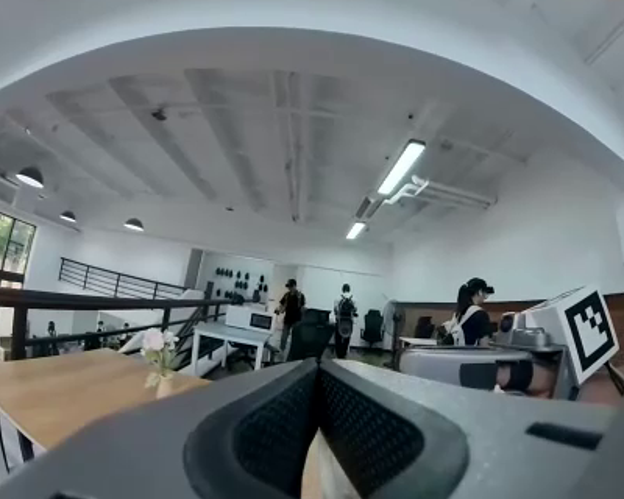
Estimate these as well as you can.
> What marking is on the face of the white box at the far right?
A black and white square marker pattern
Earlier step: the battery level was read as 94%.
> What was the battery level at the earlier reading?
94%
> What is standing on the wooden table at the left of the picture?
It is a small vase of pale flowers.
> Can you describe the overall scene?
This is a bright indoor room with white walls and a high ceiling, seen through a wide-angle lens from behind a gripper. A few people are standing or working among tables and office chairs. A dark railing runs along the left side.
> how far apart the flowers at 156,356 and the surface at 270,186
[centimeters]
489 centimeters
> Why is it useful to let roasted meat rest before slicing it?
Resting helps the meat hold on to its juices when it is cut.
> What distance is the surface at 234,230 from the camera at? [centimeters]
627 centimeters
